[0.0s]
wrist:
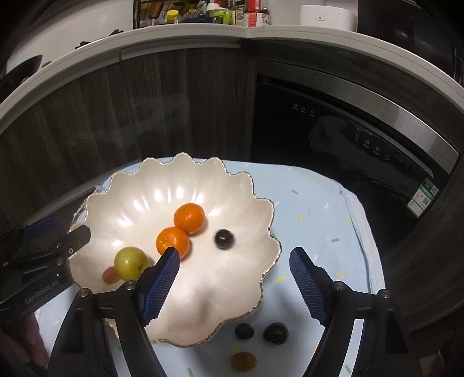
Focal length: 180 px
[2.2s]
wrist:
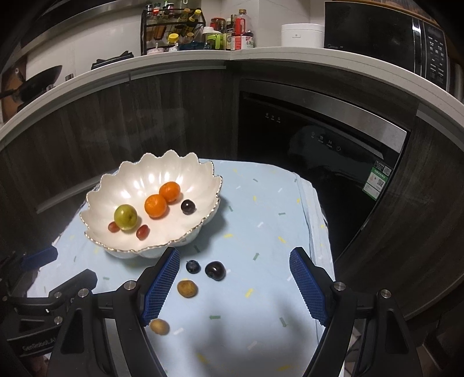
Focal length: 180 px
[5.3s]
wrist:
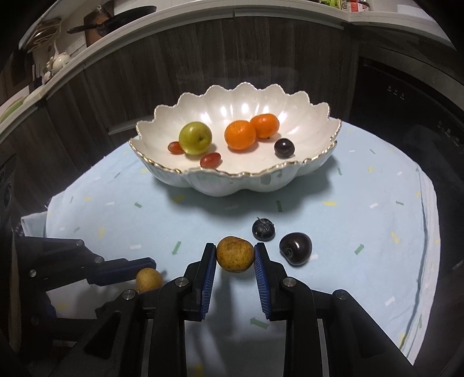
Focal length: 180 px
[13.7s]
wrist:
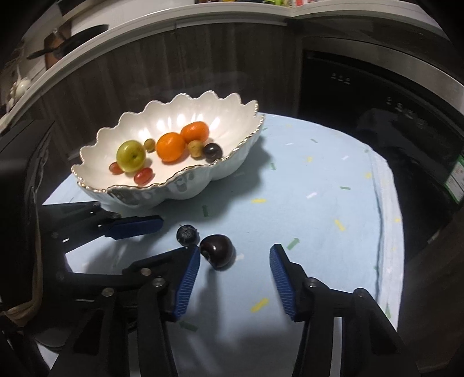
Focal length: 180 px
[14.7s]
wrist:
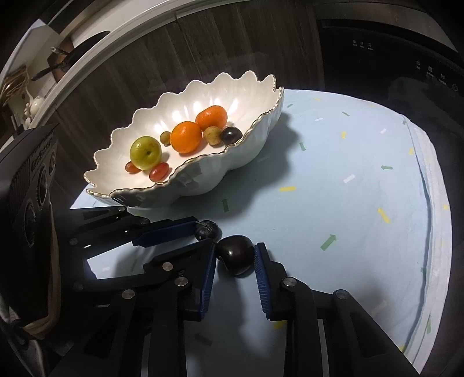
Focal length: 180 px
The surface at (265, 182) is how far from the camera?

17.3 cm.

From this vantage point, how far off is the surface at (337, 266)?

10.4 cm.

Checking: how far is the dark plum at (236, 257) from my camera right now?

11.3 cm.

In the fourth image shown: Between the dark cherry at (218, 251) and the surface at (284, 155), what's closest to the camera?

The dark cherry at (218, 251).

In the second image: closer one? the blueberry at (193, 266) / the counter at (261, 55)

The blueberry.

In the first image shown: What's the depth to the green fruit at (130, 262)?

17.4 cm.

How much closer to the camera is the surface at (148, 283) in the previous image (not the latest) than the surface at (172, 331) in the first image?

6.8 cm.

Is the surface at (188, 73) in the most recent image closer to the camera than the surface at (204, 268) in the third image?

No.

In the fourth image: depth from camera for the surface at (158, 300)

6.3 cm.

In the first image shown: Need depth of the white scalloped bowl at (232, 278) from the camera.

20.6 cm.

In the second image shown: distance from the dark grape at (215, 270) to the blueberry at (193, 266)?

3.7 cm.

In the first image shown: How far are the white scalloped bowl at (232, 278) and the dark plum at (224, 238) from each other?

5.4 cm.

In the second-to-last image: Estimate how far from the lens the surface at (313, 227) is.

16.6 cm.

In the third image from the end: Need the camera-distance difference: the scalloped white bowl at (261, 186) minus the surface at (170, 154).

-9.3 cm.

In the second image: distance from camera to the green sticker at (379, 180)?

28.9 cm.

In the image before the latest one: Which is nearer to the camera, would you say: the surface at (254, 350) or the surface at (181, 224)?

The surface at (254, 350).

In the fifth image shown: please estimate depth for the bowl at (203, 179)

13.0 cm.

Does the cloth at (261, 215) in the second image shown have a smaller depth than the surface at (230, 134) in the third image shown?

No.

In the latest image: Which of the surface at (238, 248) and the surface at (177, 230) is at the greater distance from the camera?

The surface at (177, 230).

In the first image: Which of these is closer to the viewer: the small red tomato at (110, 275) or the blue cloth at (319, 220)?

The small red tomato.

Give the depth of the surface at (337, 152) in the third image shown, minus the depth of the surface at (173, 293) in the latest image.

17.4 cm.

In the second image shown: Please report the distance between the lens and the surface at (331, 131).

36.1 cm.

